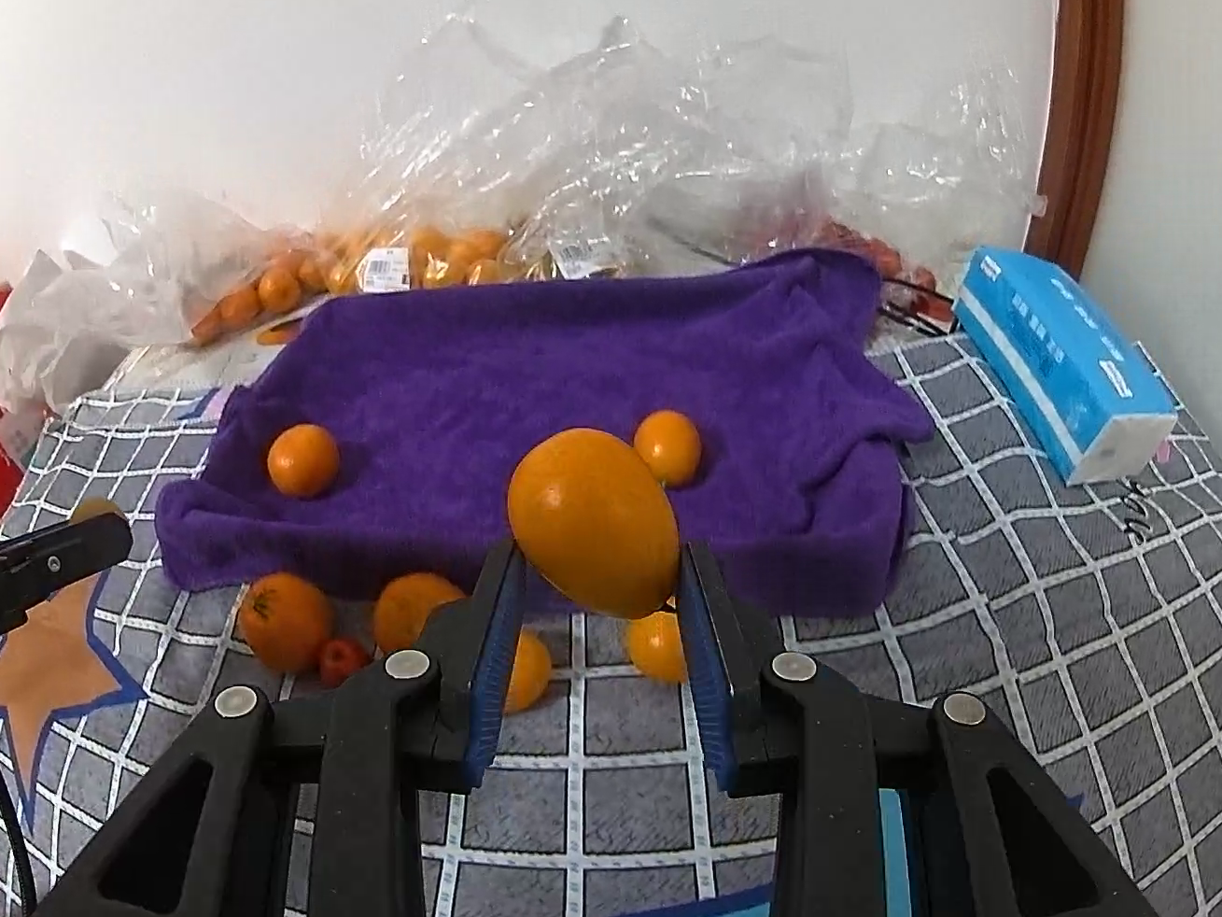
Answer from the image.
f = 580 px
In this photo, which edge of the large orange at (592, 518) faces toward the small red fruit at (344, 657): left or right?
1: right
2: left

2

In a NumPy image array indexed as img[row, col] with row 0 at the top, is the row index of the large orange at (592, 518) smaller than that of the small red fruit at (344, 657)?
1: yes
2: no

1

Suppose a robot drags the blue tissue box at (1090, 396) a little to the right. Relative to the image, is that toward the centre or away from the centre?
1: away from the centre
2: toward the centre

1

